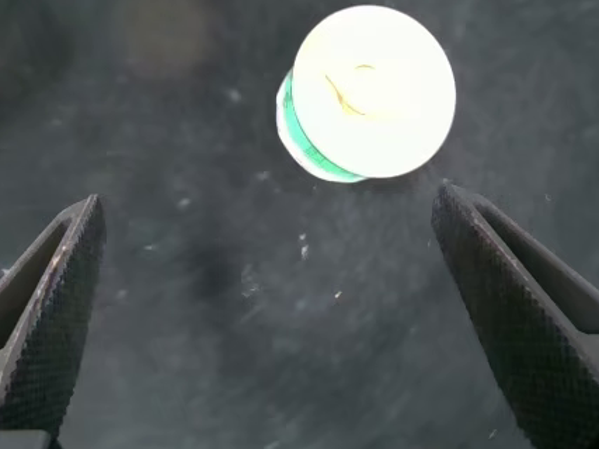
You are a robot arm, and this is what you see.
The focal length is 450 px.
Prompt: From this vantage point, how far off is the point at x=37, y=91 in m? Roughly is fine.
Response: about 0.17 m

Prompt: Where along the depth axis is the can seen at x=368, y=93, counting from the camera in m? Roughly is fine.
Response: about 0.18 m

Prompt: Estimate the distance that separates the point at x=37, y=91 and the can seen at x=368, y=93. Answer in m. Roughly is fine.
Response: about 0.13 m

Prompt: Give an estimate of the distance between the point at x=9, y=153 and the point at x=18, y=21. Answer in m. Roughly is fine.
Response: about 0.06 m

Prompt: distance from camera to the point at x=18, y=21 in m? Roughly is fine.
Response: about 0.17 m

